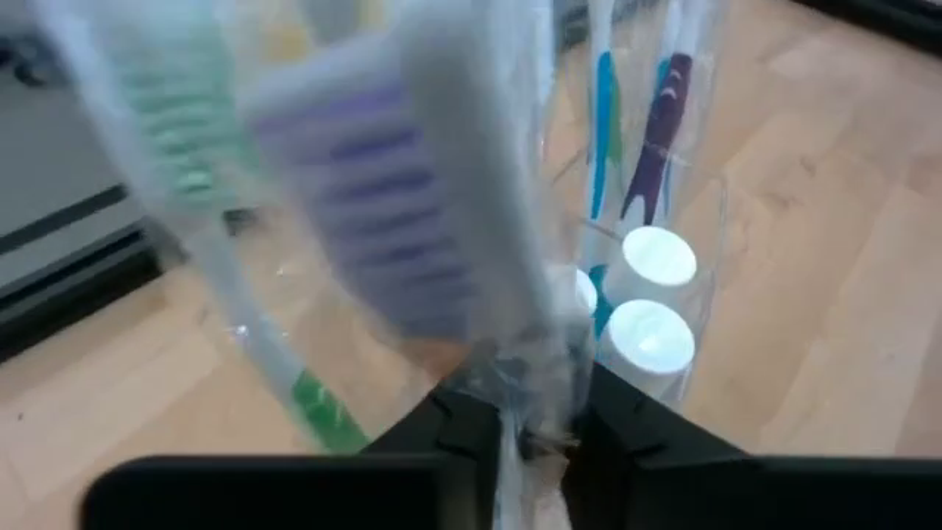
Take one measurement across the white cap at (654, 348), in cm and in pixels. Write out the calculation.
True size ≈ 2.2 cm
Edge pixels: (609, 320), (686, 369)
Apparent size = √((686 - 609)² + (369 - 320)²) = 91 px
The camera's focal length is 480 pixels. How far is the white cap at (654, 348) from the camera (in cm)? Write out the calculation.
Depth = focal length × true size / apparent size = 480 × 2.2 / 91 = 11.6 cm
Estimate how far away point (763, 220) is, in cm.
29.2
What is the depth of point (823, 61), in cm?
42.1
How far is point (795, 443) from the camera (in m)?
0.208
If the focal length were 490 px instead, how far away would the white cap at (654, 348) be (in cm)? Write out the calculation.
Depth = focal length × true size / apparent size = 490 × 2.2 / 91 = 11.8 cm
